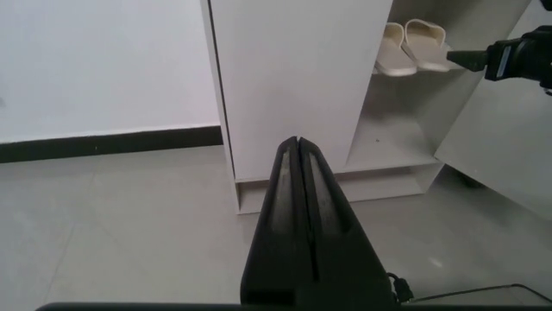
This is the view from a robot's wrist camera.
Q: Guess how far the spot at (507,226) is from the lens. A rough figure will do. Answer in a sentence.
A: In this image, the depth of the spot at (507,226) is roughly 58 cm.
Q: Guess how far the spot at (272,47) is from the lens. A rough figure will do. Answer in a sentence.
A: In this image, the depth of the spot at (272,47) is roughly 33 cm.
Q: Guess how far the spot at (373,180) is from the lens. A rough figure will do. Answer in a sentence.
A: In this image, the depth of the spot at (373,180) is roughly 63 cm.
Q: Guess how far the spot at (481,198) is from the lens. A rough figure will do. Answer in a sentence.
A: In this image, the depth of the spot at (481,198) is roughly 62 cm.
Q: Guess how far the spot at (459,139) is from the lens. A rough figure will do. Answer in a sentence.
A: In this image, the depth of the spot at (459,139) is roughly 47 cm.
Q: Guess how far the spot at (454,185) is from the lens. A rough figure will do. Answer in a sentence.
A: In this image, the depth of the spot at (454,185) is roughly 64 cm.
